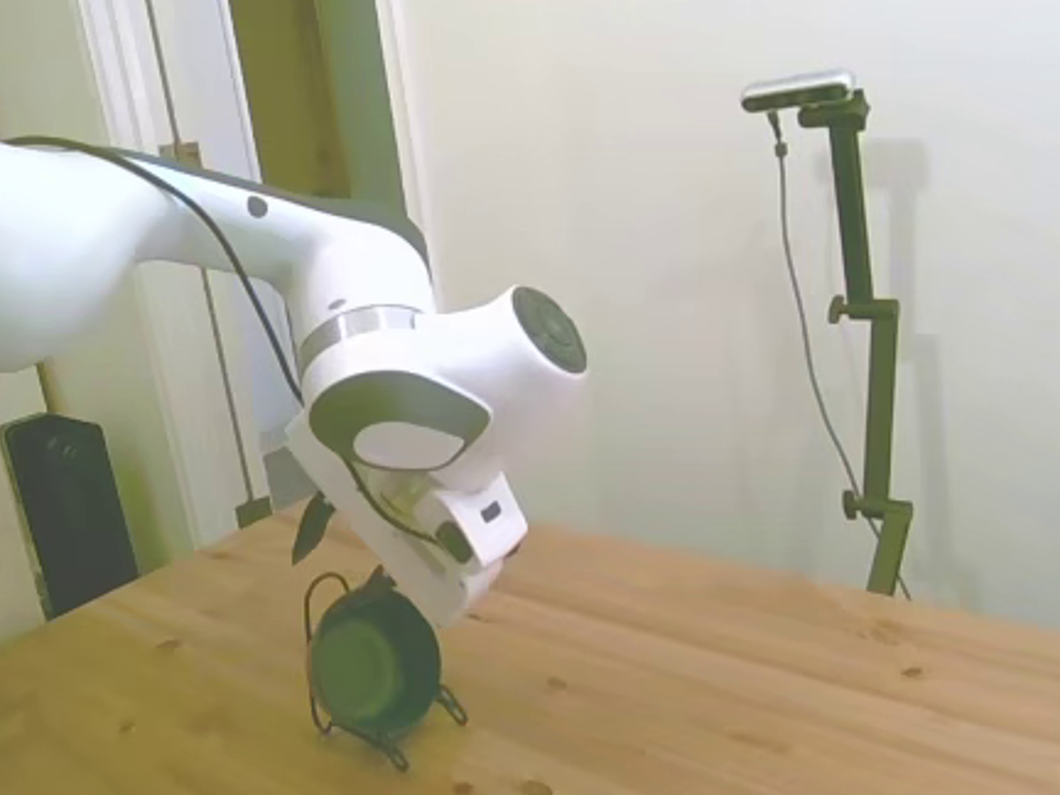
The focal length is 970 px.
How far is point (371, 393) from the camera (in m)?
0.555
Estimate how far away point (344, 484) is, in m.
0.740
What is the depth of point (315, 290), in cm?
60.0
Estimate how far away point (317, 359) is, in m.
0.573
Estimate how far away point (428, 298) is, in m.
0.614
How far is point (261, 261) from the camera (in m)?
0.613
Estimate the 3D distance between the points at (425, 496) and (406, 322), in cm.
14.4
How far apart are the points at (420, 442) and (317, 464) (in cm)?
19.1
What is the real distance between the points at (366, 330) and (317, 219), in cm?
9.1
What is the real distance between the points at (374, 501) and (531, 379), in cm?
19.8
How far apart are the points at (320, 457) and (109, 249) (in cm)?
31.1
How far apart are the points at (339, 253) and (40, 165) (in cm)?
19.3
